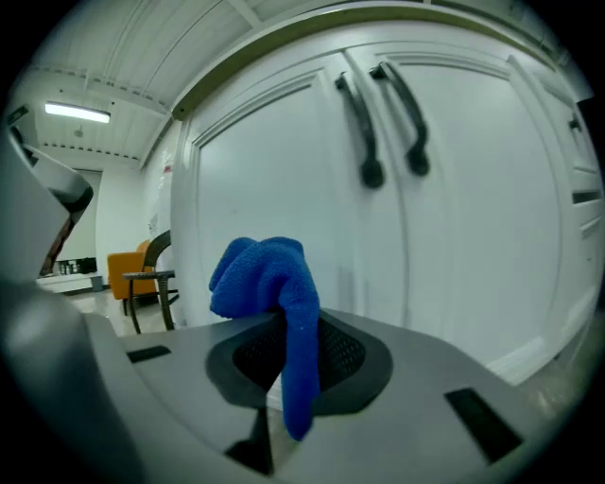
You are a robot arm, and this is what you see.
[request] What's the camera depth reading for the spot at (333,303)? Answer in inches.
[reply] approximately 4.6 inches
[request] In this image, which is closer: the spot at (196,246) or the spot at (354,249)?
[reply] the spot at (354,249)
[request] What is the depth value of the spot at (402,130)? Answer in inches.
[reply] approximately 3.4 inches
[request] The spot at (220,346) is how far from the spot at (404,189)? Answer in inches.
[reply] approximately 5.8 inches
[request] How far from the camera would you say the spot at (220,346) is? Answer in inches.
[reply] approximately 1.9 inches
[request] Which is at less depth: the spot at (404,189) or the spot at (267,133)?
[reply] the spot at (404,189)
